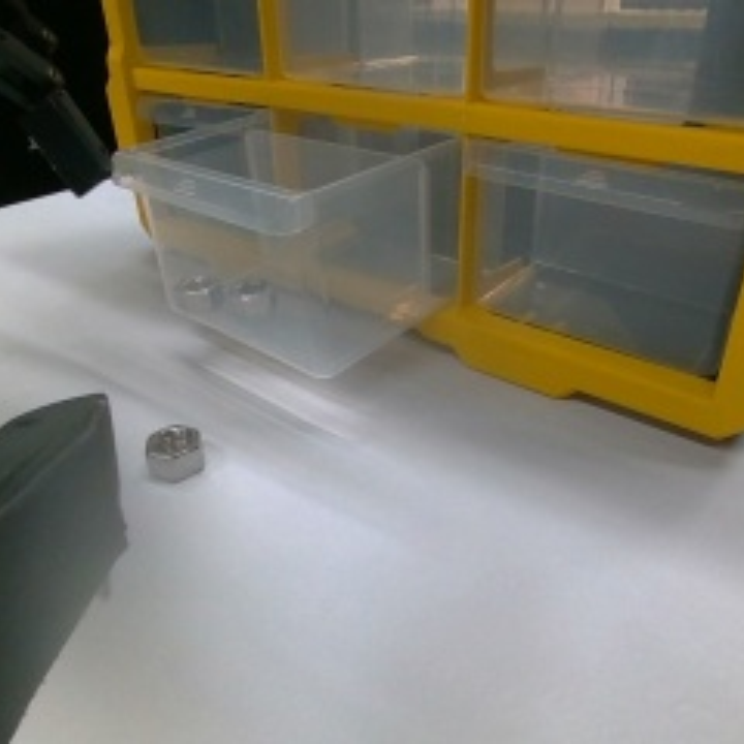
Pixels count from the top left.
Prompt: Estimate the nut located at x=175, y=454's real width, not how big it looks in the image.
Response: For the nut located at x=175, y=454, the width is 2.1 centimetres.

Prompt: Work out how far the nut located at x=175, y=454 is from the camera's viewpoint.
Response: From the viewpoint of this photo, the nut located at x=175, y=454 is 25.5 centimetres away.

